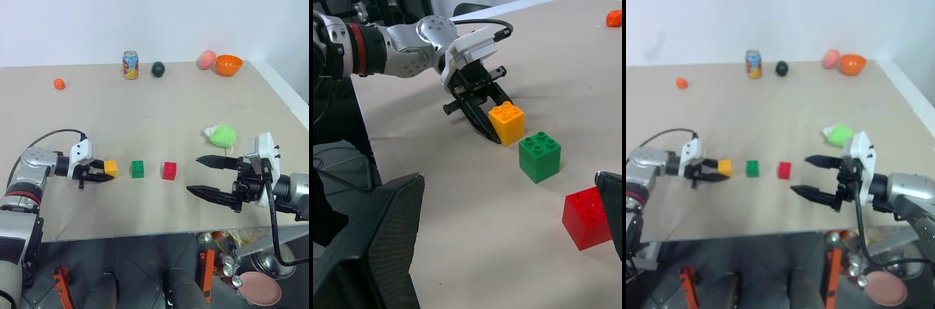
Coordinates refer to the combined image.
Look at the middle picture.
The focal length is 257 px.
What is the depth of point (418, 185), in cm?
9.1
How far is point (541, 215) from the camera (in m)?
0.232
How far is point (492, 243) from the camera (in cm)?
21.5
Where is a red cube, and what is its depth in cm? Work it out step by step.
Location: (587, 218)
Opposite edges: (575, 192), (593, 246)
Span in the image = √((593 - 575)² + (246 - 192)²) = 57 px
True span ≈ 4.5 cm
Depth = focal length · true span / span in the image = 257 · 4.5 / 57 = 20.3 cm
